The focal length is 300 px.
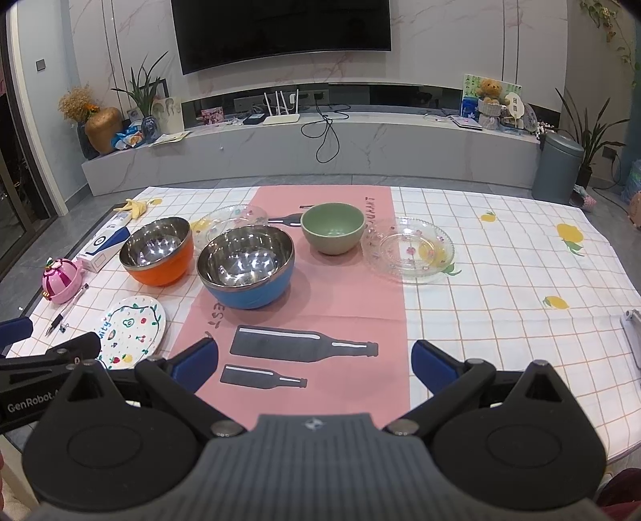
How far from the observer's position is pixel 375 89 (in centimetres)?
148.9

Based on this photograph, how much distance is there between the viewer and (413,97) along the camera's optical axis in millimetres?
1483

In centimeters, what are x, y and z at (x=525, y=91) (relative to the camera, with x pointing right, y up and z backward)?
(126.2, 107.4, -123.0)

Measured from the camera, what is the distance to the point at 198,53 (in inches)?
50.94

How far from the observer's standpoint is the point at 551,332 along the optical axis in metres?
0.311

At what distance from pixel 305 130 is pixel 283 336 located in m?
1.338

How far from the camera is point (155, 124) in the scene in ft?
5.210

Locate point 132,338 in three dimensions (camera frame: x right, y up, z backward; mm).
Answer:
(-257, -95, -356)

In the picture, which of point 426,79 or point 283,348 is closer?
point 283,348

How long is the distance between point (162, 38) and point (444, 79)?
67.89 inches

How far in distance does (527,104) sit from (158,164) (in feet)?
7.711

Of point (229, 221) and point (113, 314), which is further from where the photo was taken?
point (229, 221)

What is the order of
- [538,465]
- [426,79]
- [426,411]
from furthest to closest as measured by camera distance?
[426,79]
[426,411]
[538,465]

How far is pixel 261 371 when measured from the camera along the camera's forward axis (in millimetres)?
321

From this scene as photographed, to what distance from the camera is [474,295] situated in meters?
0.377

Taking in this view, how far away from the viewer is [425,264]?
1.393 ft

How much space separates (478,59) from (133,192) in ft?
7.700

